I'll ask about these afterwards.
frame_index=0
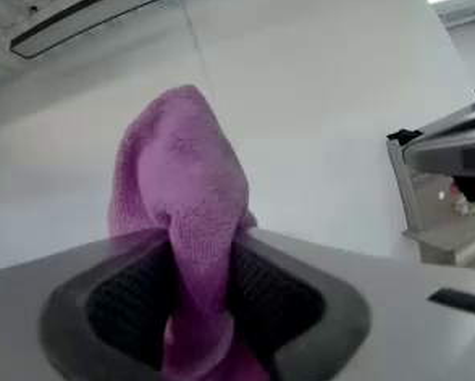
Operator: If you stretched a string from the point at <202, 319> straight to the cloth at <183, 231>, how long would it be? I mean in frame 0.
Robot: Around 0.04 metres
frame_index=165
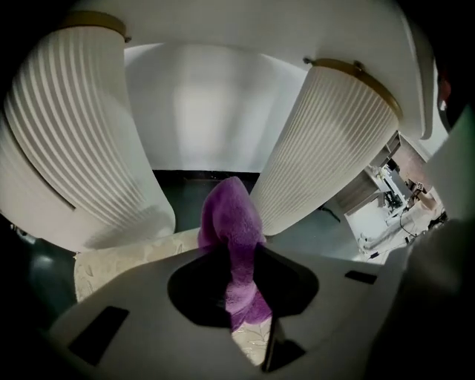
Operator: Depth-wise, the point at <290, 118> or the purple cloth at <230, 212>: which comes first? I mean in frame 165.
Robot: The purple cloth at <230, 212>
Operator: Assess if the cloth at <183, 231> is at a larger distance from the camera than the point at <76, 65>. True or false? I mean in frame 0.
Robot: False
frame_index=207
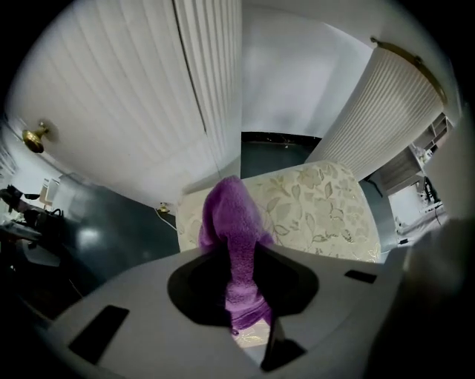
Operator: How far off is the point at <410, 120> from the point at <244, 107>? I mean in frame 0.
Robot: Around 1.13 metres
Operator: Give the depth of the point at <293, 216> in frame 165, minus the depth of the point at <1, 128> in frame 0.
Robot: -1.17 metres
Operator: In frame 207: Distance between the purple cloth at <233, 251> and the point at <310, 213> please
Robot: Around 0.12 metres
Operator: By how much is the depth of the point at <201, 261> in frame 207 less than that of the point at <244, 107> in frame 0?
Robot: 1.45 metres
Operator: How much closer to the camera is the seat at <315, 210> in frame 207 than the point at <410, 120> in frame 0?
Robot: 1.33 metres
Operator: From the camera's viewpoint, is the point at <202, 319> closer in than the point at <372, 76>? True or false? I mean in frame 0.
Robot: True
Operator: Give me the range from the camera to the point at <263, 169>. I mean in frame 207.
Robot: Around 0.69 metres
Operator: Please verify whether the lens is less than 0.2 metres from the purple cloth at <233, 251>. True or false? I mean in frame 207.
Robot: True
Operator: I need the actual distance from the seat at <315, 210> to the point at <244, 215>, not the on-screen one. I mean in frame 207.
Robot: Around 0.12 metres
